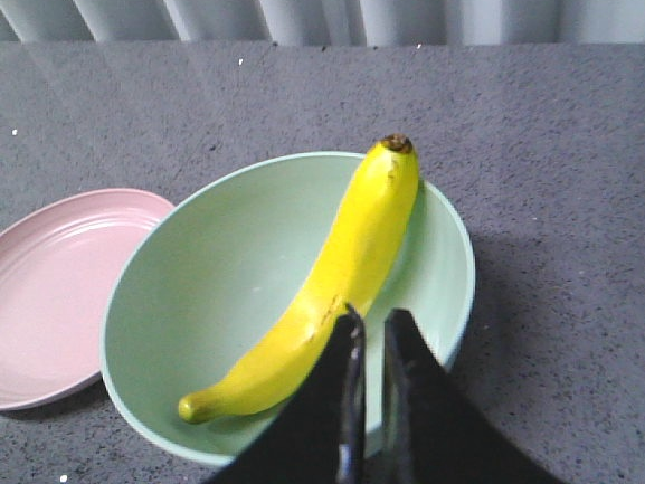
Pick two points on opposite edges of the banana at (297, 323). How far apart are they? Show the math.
Physical size ≈ 17.3 cm
Opposite edges: (229, 413), (417, 166)
Size in the image = √((417 - 229)² + (413 - 166)²) = 310 px
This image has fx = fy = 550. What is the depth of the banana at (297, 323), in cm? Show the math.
Depth = focal length · physical size / size in the image = 550 · 17.3 / 310 = 30.7 cm
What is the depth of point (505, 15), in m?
0.578
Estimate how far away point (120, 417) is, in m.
0.357
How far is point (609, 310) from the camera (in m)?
0.348
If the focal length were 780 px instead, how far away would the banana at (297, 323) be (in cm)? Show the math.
Depth = focal length · physical size / size in the image = 780 · 17.3 / 310 = 43.5 cm
